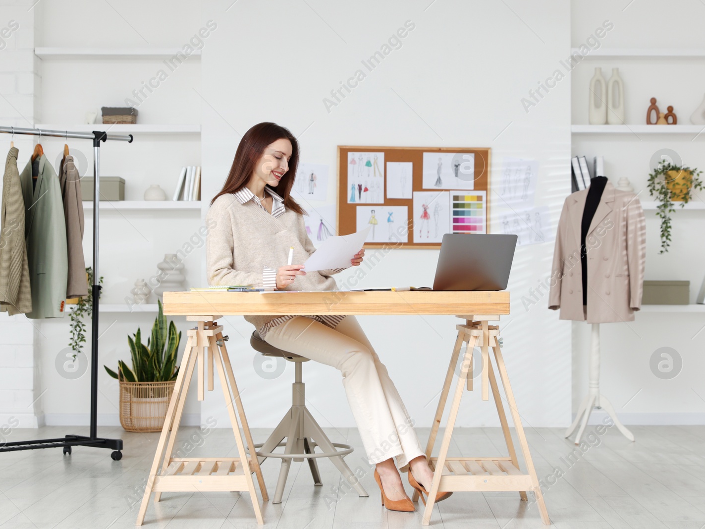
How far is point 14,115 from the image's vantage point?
151 inches

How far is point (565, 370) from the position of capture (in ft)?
12.1

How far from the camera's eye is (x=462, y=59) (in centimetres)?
375

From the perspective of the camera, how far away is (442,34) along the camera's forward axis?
12.3 ft

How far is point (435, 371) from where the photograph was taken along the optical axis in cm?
369

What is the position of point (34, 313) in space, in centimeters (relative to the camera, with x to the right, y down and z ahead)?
(-148, 23, 302)

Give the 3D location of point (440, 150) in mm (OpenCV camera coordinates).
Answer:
(516, -663, 3714)

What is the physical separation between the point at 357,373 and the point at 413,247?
1.71m

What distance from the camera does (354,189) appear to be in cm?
372

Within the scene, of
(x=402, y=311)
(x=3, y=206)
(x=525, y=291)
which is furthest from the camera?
(x=525, y=291)

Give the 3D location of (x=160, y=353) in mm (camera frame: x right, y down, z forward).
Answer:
(-1090, 506, 3647)

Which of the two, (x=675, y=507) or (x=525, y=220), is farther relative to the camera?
(x=525, y=220)

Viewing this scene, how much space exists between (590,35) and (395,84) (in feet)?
4.28

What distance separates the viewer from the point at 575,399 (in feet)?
12.6

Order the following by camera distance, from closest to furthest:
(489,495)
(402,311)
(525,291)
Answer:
(402,311) < (489,495) < (525,291)

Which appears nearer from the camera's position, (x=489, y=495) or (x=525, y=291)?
(x=489, y=495)

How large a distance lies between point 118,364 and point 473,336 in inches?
102

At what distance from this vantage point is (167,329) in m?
3.75

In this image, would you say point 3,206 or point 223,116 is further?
point 223,116

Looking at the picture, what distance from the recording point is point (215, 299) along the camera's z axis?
1935mm

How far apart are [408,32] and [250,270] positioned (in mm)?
2154

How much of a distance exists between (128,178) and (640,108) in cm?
323

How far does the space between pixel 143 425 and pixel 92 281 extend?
0.88 metres
